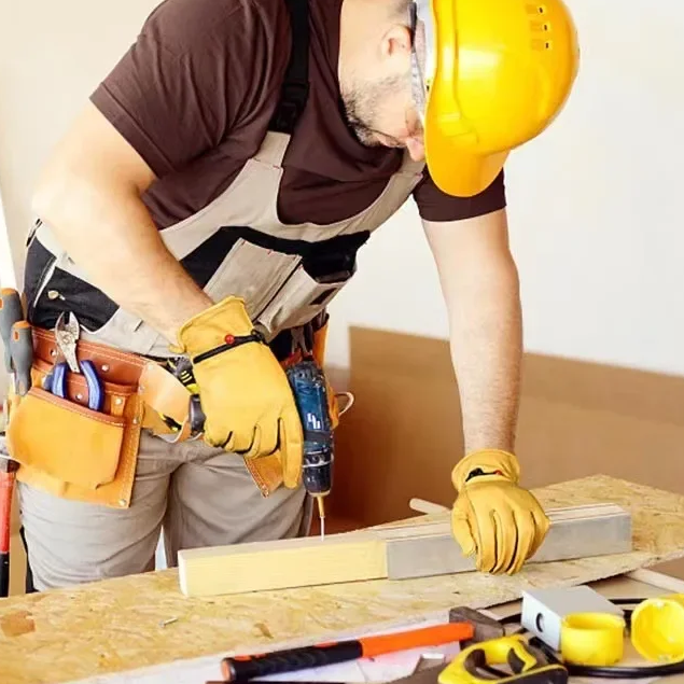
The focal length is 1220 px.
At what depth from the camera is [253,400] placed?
1647mm

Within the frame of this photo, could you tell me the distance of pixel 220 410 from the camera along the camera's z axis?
5.43 ft

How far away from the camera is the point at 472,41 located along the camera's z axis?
64.2 inches

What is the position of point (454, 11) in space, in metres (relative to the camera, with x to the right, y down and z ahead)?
(0.15, -0.45, 1.65)

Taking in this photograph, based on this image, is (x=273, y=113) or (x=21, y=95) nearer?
(x=273, y=113)

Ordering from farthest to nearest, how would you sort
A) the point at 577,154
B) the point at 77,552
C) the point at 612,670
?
1. the point at 577,154
2. the point at 77,552
3. the point at 612,670

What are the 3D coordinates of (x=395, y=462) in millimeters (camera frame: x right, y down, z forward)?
(170, 381, 3857)

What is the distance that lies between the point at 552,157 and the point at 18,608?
6.98 ft

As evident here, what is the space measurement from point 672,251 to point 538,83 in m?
1.47

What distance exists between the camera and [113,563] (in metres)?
2.06

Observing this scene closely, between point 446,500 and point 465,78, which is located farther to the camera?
point 446,500

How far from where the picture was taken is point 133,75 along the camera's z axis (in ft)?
5.42

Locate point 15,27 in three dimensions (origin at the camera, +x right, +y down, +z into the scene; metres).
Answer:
(-0.98, -0.94, 3.60)

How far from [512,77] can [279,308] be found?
63cm

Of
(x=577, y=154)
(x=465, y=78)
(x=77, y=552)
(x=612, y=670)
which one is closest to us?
(x=612, y=670)

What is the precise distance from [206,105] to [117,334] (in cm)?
49

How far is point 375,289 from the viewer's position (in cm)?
401

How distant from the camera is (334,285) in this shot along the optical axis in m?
2.12

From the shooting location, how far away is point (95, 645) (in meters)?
1.48

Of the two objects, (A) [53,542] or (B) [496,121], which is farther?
(A) [53,542]

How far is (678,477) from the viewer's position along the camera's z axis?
9.78 feet

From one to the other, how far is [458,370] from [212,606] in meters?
0.77

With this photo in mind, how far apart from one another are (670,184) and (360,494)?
156 centimetres
